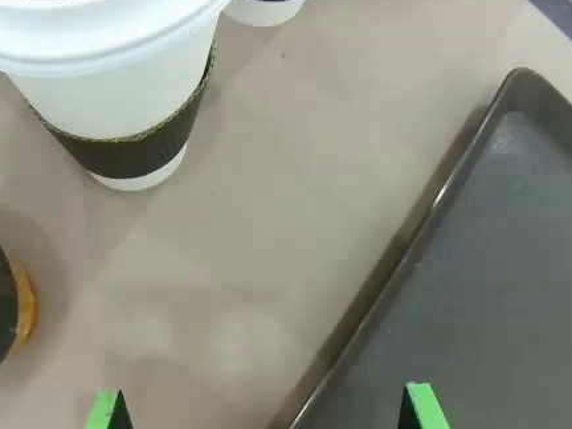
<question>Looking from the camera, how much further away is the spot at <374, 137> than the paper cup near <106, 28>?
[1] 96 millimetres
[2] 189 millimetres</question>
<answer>[2]</answer>
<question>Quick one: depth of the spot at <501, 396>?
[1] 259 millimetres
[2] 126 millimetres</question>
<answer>[1]</answer>
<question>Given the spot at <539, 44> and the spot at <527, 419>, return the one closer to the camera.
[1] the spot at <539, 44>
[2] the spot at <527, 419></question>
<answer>[2]</answer>
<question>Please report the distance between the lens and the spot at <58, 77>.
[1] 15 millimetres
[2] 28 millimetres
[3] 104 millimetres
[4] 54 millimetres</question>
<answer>[3]</answer>
